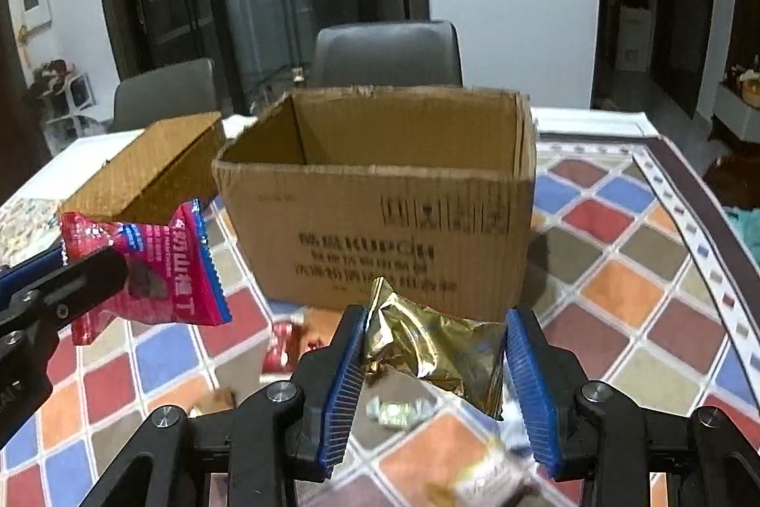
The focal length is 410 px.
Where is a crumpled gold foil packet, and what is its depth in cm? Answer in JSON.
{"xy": [432, 345], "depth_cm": 11.0}
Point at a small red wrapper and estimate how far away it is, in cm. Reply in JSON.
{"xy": [284, 348], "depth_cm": 29.7}
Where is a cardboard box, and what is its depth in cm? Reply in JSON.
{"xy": [380, 214], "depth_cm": 26.4}
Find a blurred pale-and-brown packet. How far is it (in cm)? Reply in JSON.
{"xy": [485, 490], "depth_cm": 19.5}
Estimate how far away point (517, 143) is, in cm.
36.7
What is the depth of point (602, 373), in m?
0.28
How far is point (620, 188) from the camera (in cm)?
48.8
